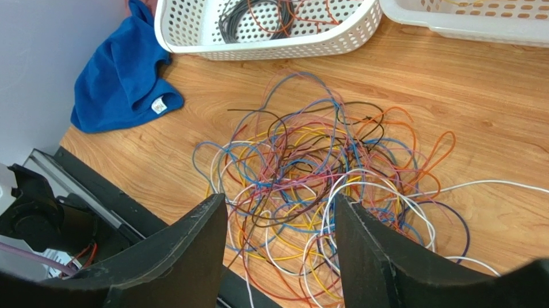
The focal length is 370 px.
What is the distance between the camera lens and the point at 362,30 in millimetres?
430

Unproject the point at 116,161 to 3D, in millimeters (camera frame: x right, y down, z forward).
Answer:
(-264, 13, 624)

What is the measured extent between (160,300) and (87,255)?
548 mm

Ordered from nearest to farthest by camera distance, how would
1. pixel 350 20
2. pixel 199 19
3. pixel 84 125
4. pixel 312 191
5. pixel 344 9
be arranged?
pixel 350 20 < pixel 312 191 < pixel 344 9 < pixel 199 19 < pixel 84 125

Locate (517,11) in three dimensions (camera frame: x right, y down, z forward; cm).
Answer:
(25.5, -15.0, 38.5)

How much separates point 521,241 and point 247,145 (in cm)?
32.4

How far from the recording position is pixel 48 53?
72.2 cm

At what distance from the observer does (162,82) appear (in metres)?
0.629

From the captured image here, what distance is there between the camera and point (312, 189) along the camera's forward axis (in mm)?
426

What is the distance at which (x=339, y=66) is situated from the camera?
1.575ft

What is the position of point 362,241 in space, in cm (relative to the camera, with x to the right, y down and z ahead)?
(2.3, 2.2, 9.4)

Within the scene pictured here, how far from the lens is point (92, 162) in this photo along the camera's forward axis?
25.80 inches

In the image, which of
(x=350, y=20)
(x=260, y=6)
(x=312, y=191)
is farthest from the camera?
(x=260, y=6)

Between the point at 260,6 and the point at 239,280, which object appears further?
the point at 260,6

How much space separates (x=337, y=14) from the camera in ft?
1.642

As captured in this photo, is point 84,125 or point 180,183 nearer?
point 180,183

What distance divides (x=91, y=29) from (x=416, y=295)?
0.862 metres

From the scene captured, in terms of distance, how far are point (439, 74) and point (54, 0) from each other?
696 millimetres

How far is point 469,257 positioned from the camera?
0.324m

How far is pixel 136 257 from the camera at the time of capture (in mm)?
84

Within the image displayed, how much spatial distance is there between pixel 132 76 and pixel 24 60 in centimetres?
22.1

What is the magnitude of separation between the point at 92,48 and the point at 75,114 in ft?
0.547

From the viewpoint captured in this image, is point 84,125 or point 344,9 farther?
point 84,125
